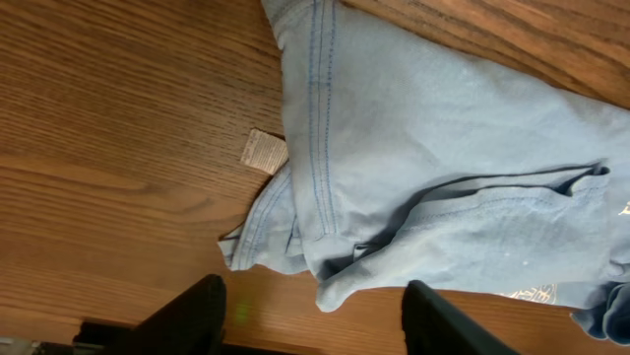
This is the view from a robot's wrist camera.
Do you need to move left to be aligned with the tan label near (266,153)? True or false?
True
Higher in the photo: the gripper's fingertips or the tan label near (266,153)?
The tan label near (266,153)
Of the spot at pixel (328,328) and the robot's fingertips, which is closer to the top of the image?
The robot's fingertips
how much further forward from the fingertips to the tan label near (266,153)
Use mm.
110 millimetres
